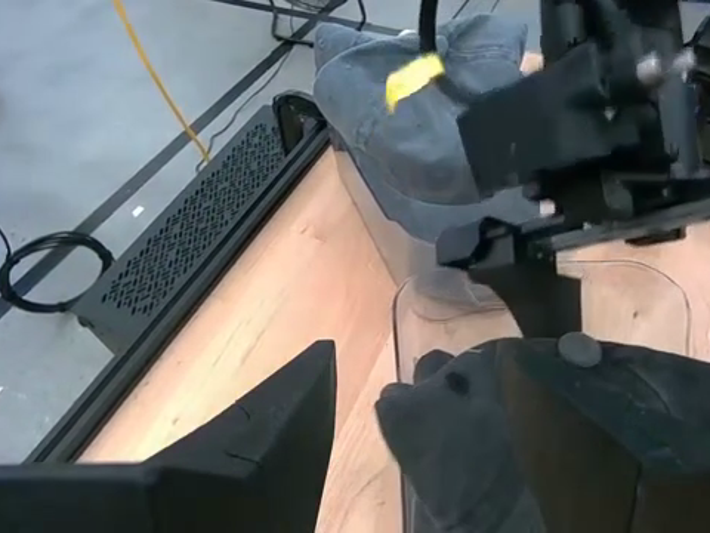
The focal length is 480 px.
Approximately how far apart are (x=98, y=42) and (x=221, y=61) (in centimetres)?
77.1

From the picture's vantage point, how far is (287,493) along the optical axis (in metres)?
0.069

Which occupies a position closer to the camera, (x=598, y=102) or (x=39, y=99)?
(x=598, y=102)

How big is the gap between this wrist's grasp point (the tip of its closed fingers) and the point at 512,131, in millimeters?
98

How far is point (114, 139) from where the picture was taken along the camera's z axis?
204.1 centimetres

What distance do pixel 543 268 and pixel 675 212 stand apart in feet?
0.209

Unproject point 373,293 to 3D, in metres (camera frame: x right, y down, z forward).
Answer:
(0.016, 0.024, 0.412)

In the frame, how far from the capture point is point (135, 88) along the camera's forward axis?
228.0cm

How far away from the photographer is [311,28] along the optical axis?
250.6 cm

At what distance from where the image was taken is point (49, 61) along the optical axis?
8.160 feet

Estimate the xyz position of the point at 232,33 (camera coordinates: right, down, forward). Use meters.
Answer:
(-0.643, -1.228, 2.539)

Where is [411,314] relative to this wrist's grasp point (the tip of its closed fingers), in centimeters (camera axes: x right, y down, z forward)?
(3.5, 2.0, 28.7)

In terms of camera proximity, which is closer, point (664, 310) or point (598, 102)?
point (598, 102)

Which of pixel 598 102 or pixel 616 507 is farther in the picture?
pixel 598 102

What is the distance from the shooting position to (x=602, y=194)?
0.574ft

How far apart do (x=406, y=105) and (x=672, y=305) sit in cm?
27.1

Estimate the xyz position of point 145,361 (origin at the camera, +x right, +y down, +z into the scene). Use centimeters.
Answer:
(-16.5, 7.5, 37.9)

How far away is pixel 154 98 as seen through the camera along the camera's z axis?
221.5cm

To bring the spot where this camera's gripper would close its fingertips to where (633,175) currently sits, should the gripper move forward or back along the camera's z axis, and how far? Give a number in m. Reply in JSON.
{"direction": "forward", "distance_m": 0.060}

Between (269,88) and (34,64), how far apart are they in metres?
1.304

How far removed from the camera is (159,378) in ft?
1.234

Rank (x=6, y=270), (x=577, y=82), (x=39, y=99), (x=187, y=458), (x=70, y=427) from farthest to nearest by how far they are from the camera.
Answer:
1. (x=39, y=99)
2. (x=6, y=270)
3. (x=70, y=427)
4. (x=577, y=82)
5. (x=187, y=458)

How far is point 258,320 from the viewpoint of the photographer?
1.325 feet

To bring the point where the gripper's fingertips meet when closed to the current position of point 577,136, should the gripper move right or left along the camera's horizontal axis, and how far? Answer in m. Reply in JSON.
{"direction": "right", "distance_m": 0.060}

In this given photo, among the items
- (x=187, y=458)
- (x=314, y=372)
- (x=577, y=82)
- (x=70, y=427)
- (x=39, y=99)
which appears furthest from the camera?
(x=39, y=99)

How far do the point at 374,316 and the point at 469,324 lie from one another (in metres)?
0.078

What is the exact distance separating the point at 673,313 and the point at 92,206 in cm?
188.5
